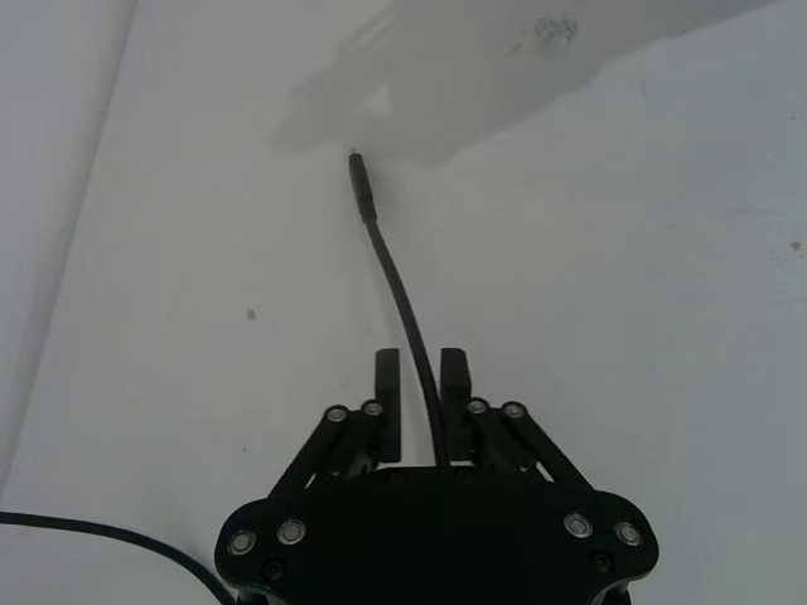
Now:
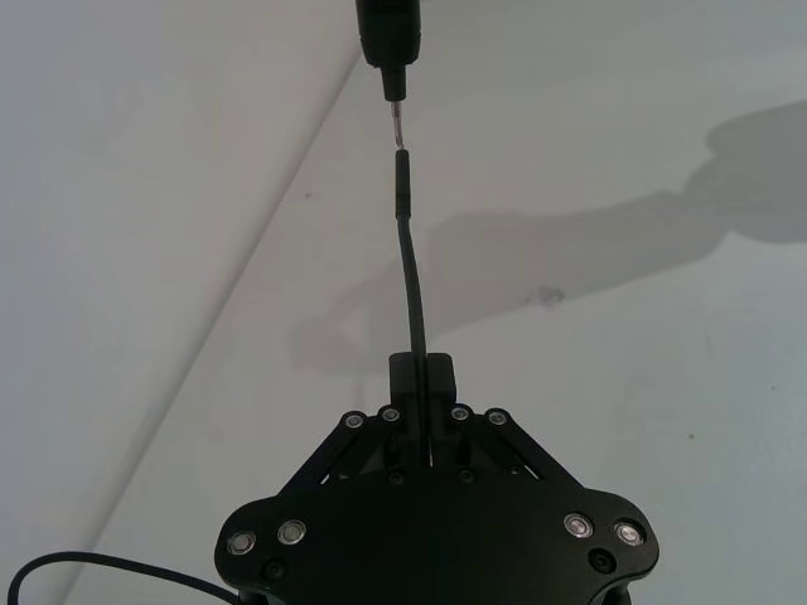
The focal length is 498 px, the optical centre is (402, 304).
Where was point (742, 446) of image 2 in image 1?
out of view
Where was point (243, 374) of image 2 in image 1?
[136, 213]
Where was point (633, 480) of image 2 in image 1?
[681, 306]
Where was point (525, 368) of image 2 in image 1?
[513, 153]
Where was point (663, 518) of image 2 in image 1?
[727, 358]
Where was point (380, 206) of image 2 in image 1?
out of view
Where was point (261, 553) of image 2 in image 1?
on the gripper
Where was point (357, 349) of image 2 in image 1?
[274, 157]
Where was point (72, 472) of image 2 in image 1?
out of view
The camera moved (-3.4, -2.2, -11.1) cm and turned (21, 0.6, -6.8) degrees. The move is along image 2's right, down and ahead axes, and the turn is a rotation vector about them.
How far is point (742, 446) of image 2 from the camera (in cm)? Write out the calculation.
Match in image 1: out of view, so can't triangulate
Estimated depth: about 27.8 cm
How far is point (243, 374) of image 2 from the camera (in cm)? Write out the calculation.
Match in image 1: (136, 213)
Lens distortion: small
With the camera's turn undone = (136, 213) rotated by (-21, -0.6, 6.8) degrees = (134, 366)
Parallax in x = 134 - 243 = -109 px
Pixels from centre = 134 - 402 = -268 px
Depth = (focal length * move right - pixels from centre * move ahead) / parallax = (498 * (-3.4) - (-268) * (-11.1)) / (-109) = (-1693.2 - 2974.8) / (-109) = -4668 / (-109) = 42.8 cm
